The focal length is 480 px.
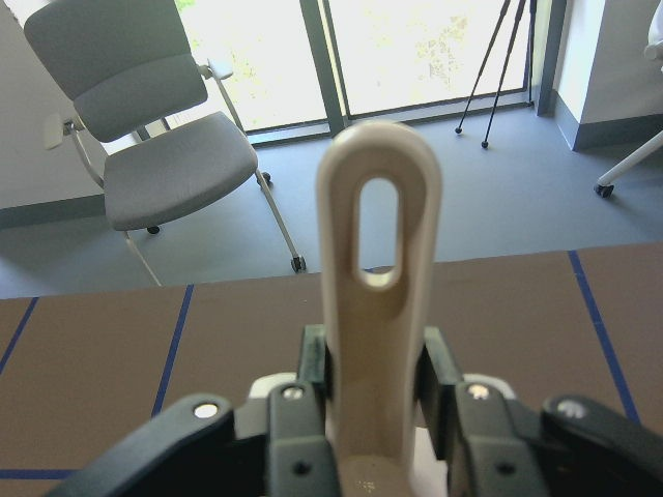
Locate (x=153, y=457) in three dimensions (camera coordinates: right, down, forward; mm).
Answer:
(-32, 37, 84)

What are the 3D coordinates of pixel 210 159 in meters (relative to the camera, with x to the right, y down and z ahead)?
(-0.357, -0.248, 1.365)

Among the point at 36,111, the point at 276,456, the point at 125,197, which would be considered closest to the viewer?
the point at 276,456

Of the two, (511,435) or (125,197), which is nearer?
(511,435)

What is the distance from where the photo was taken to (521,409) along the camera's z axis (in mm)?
104

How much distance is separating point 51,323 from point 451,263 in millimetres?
523

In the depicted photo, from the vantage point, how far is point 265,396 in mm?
112

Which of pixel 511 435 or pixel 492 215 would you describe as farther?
pixel 492 215

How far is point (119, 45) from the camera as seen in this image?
50.53 inches

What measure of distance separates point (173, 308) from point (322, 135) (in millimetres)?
1735

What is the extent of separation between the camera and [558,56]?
6.240 ft

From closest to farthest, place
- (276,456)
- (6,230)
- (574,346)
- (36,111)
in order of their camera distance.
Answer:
1. (276,456)
2. (574,346)
3. (36,111)
4. (6,230)

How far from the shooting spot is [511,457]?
0.270ft

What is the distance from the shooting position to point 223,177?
51.39 inches

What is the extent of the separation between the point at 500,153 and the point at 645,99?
0.51 m

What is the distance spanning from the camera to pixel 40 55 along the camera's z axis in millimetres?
1226

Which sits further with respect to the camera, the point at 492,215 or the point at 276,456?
the point at 492,215

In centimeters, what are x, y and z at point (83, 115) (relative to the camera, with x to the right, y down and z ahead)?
(-70.2, -36.6, 132.9)

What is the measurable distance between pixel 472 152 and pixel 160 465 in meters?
1.99

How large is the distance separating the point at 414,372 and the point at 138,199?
1299mm

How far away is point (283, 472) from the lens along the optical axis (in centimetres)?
8.0

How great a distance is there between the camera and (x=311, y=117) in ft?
7.40

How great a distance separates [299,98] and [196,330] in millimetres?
1782
